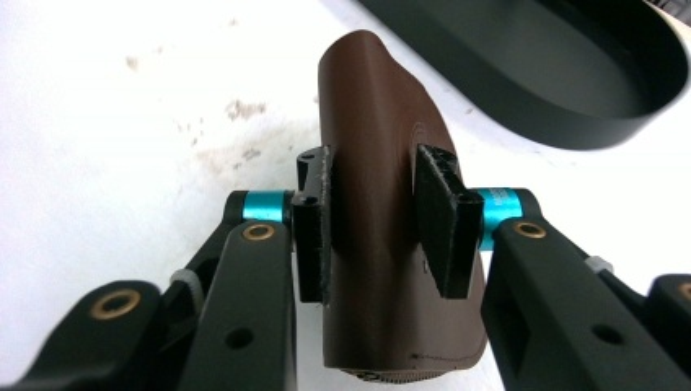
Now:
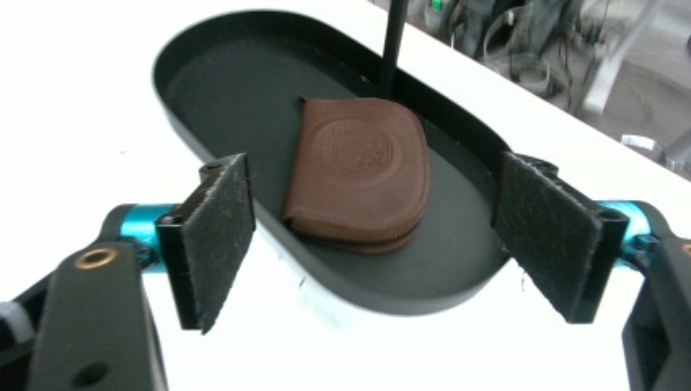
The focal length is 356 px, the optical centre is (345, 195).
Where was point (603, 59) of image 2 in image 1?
hidden
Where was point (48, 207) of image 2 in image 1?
[230, 24]
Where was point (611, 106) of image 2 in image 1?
hidden
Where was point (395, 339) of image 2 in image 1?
[556, 164]
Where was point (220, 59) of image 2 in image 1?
out of view
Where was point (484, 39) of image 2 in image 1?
out of view
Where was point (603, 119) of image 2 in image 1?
hidden
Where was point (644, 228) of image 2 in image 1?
on the gripper
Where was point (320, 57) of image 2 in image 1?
out of view
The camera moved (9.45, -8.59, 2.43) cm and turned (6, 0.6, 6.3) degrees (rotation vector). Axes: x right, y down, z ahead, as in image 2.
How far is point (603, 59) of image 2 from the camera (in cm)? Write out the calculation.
In image 1: hidden, so can't triangulate
Depth ~ 139.7 cm
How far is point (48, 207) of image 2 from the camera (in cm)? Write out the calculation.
In image 1: (230, 24)
Lens distortion: small
Corrected for the turn = (230, 24) rotated by (-6, -0.6, -6.3) degrees = (215, 80)
Disparity in x = 215 - 48 = 167 px
Pixels from centre = 215 - 345 = -130 px
Depth = (focal length * move right - pixels from centre * move ahead) / disparity = (356 * 9.45 - (-130) * 2.43) / 167 = (3364.2 - (-315.9)) / 167 = 3680.1 / 167 = 22.0 cm
